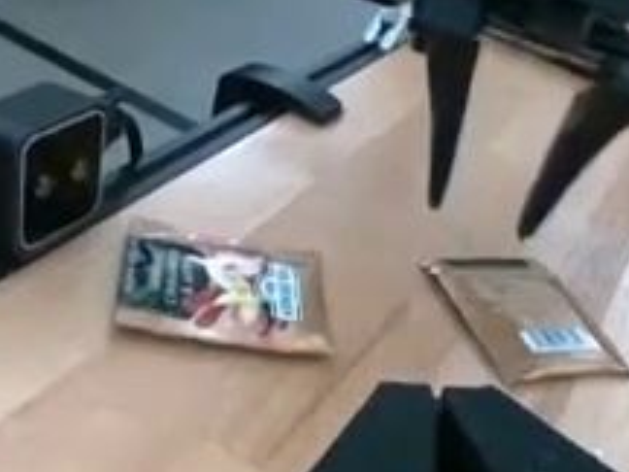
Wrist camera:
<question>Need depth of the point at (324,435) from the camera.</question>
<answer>30.4 cm</answer>
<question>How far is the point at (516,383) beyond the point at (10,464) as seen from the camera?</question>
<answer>9.0 cm</answer>
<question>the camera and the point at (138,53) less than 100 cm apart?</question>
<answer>no</answer>
